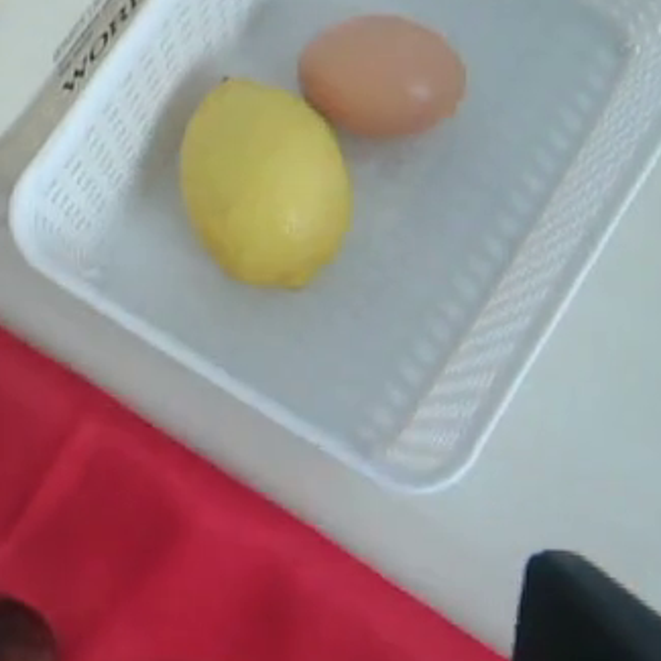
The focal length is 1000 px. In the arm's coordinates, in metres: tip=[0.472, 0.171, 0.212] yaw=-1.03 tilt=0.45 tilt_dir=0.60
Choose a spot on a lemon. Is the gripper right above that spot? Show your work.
Lemon: at (265, 179)
Spot straight below the gripper: (256, 497)
Gap right in the image ≈ 0.001 m
Gap up in the image ≈ 0.101 m
Image right, in the arm's axes = (cos(yaw), sin(yaw)) = (cos(-1.03), sin(-1.03)) = (0.515, -0.857)
Image up, in the arm's axes = (-sin(yaw), cos(yaw)) = (0.857, 0.515)
Move = gap right · image right + gap up · image up = 0.001 · (0.515, -0.857) + 0.101 · (0.857, 0.515) = (0.087, 0.051) m
Target = tip + move = (0.472, 0.171) + (0.087, 0.051) = (0.559, 0.222) m
Length of the move = √(0.087² + 0.051²) = 0.101 m
Lined up (within 0.02 m)? 0.101 ≥ 0.02, so no
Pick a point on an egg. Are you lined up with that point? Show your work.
Egg: at (383, 74)
Spot straight below the gripper: (256, 497)
Gap right in the image ≈ 0.040 m
Gap up in the image ≈ 0.142 m
Image right, in the arm's axes = (cos(yaw), sin(yaw)) = (cos(-1.03), sin(-1.03)) = (0.515, -0.857)
Image up, in the arm's axes = (-sin(yaw), cos(yaw)) = (0.857, 0.515)
Move = gap right · image right + gap up · image up = 0.040 · (0.515, -0.857) + 0.142 · (0.857, 0.515) = (0.142, 0.039) m
Target = tip + move = (0.472, 0.171) + (0.142, 0.039) = (0.614, 0.210) m
Length of the move = √(0.142² + 0.039²) = 0.147 m
Lined up (within 0.02 m)? 0.147 ≥ 0.02, so no
